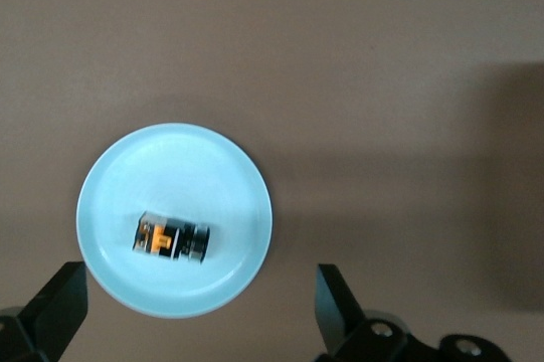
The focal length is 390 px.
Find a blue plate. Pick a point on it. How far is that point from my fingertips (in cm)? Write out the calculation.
Where the fingertips would meet: at (200, 285), depth ≈ 16.4 cm
Blue plate: at (180, 171), depth ≈ 38.4 cm
Ahead = object depth - fingertip depth = 38.4 - 16.4 = 22.0 cm
Right of the fingertips ≈ -3.4 cm
Down from the fingertips ≈ -2.9 cm
Straight-line distance = sqrt(ahead^2 + right^2 + down^2) = sqrt(22.0^2 + (-3.4)^2 + (-2.9)^2) = 22.4 cm
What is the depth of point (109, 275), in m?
0.379
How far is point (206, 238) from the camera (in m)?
0.359
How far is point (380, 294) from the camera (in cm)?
39.7
